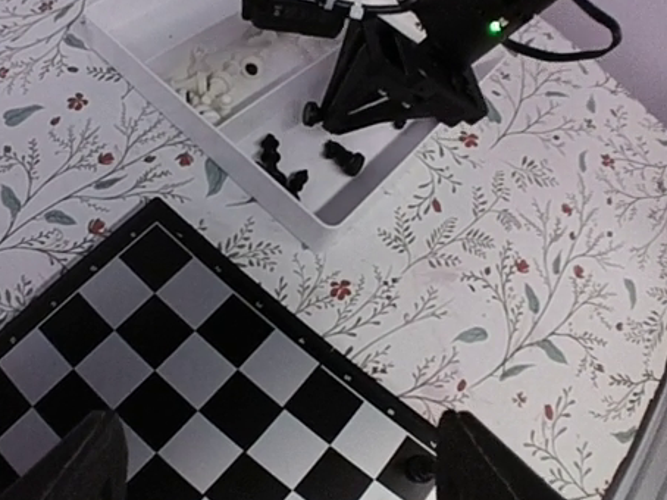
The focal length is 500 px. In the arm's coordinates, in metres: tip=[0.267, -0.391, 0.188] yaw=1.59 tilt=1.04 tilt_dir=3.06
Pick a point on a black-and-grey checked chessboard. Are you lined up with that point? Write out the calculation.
Black-and-grey checked chessboard: at (262, 438)
Where the gripper would land if it went straight down: (231, 463)
Gap right in the image ≈ 0.016 m
Gap up in the image ≈ 0.014 m
Image right, in the arm's axes = (cos(yaw), sin(yaw)) = (cos(1.59), sin(1.59)) = (-0.019, 1.000)
Image up, in the arm's axes = (-sin(yaw), cos(yaw)) = (-1.000, -0.019)
Move = gap right × image right + gap up × image up = 0.016 × (-0.019, 1.000) + 0.014 × (-1.000, -0.019) = (-0.014, 0.016) m
New position = tip + move = (0.267, -0.391) + (-0.014, 0.016) = (0.253, -0.375) m
Distance to move = √((-0.014)² + 0.016²) = 0.021 m
Lined up (within 0.02 m)? 0.021 ≥ 0.02, so no
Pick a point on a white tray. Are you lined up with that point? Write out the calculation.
White tray: at (144, 30)
Where the gripper would land if it went straight down: (231, 463)
Gap right in the image ≈ -0.088 m
Gap up in the image ≈ 0.325 m
Image right, in the arm's axes = (cos(yaw), sin(yaw)) = (cos(1.59), sin(1.59)) = (-0.019, 1.000)
Image up, in the arm's axes = (-sin(yaw), cos(yaw)) = (-1.000, -0.019)
Move = gap right × image right + gap up × image up = -0.088 × (-0.019, 1.000) + 0.325 × (-1.000, -0.019) = (-0.323, -0.094) m
New position = tip + move = (0.267, -0.391) + (-0.323, -0.094) = (-0.056, -0.485) m
Distance to move = √((-0.323)² + (-0.094)²) = 0.336 m
Lined up (within 0.02 m)? 0.336 ≥ 0.02, so no
